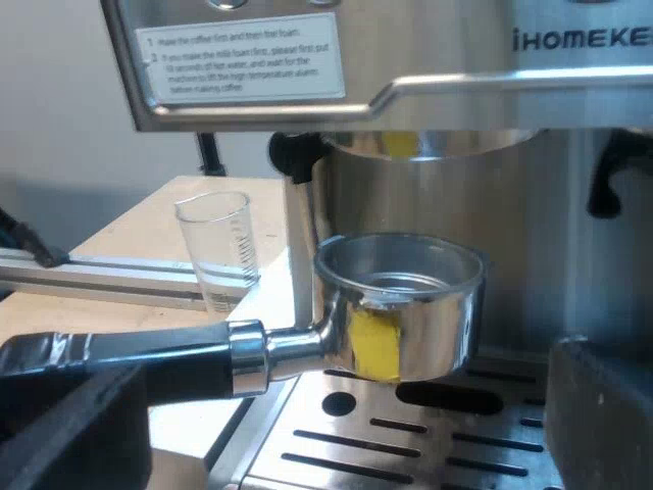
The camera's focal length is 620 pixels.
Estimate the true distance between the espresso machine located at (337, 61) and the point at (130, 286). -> 16.5 in
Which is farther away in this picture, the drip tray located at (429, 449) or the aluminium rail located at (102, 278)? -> The aluminium rail
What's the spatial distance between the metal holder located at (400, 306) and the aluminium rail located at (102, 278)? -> 17.2 in
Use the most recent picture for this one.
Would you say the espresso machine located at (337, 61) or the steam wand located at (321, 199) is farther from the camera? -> The steam wand
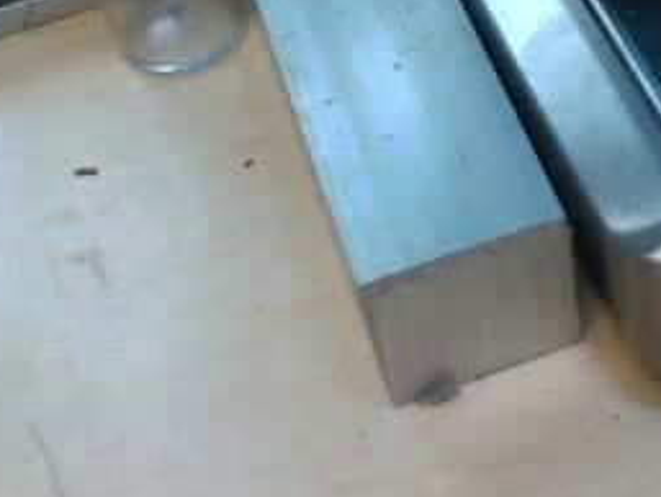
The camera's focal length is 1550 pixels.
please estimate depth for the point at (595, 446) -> 14.8 in
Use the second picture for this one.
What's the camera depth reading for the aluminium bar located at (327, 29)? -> 16.1 in
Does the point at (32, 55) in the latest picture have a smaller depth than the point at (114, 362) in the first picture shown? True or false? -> False
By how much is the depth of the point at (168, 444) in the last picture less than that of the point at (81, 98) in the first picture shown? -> 38.1 in
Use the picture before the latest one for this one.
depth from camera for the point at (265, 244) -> 24.4 in
